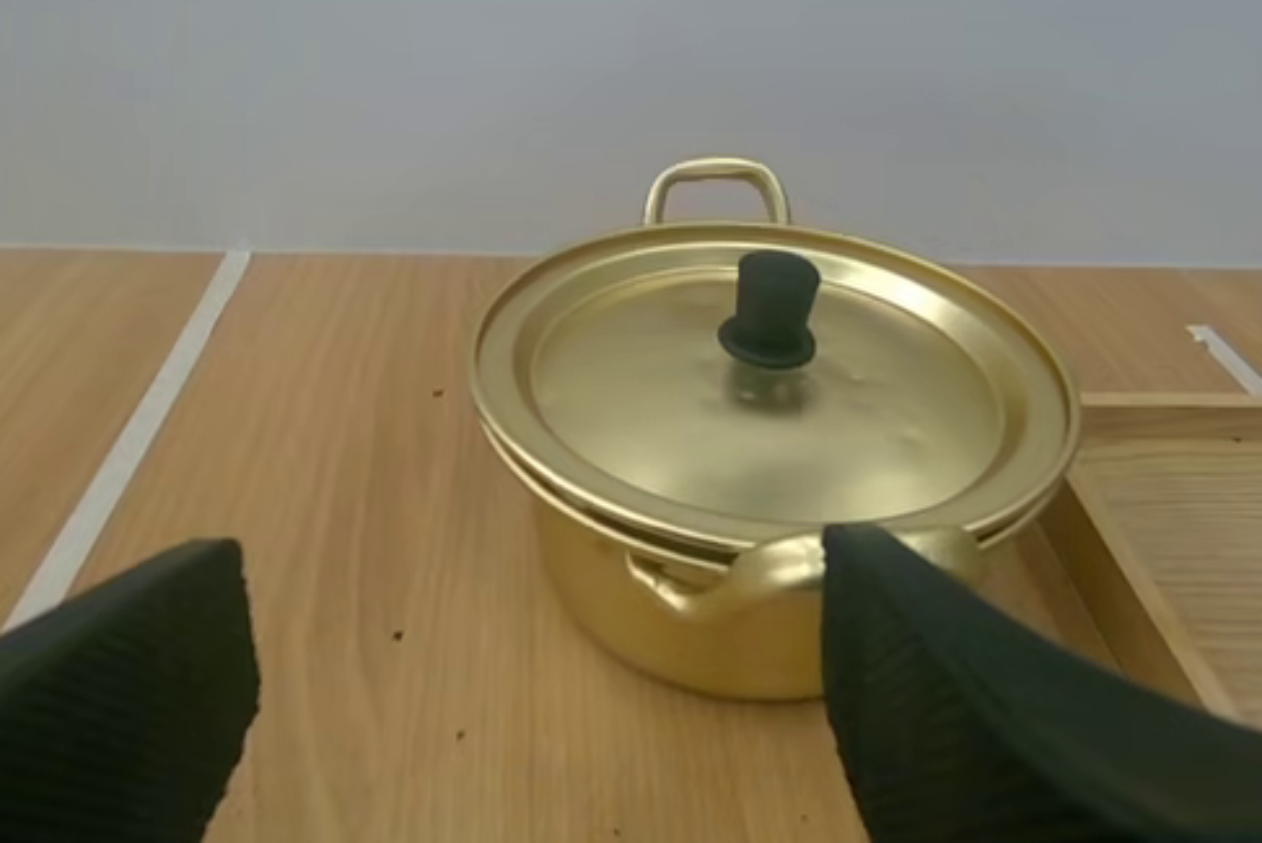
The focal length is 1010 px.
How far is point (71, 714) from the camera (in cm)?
8.6
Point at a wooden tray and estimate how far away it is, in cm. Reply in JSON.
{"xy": [1260, 553], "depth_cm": 32.5}
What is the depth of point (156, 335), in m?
0.415
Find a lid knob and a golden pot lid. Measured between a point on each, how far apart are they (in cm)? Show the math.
Lid knob: pixel (770, 335), depth ≈ 27.8 cm
Golden pot lid: pixel (700, 398), depth ≈ 26.7 cm
Offset in the image plane ≈ 2.6 cm
Depth offset = 27.8 - 26.7 = 1.1 cm
Distance = √(offset in the image plane² + depth offset²) = √(2.6² + 1.1²) = 2.8 cm
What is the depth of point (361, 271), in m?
0.470
